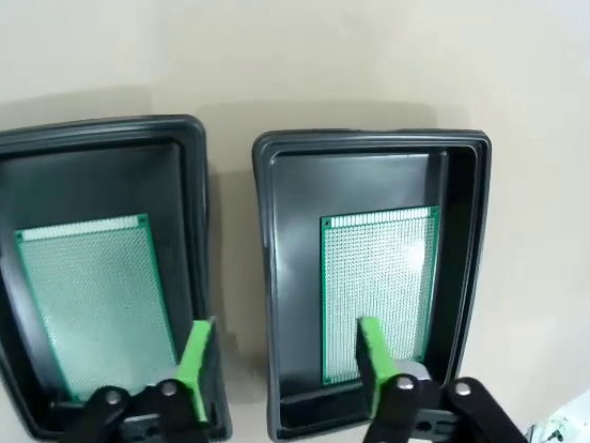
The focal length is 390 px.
What's the depth of the point at <12, 159> in this frame? [centimetres] Number only.

16.0

Which has the lower depth value, the point at <199, 55> or the point at <565, 225>?

point at <199, 55>

Could you estimate how far the point at <496, 307> is from the camera? [centimetres] Number only.

28.4

The point at <205, 163> — depth? [centimetres] Number only.

16.1

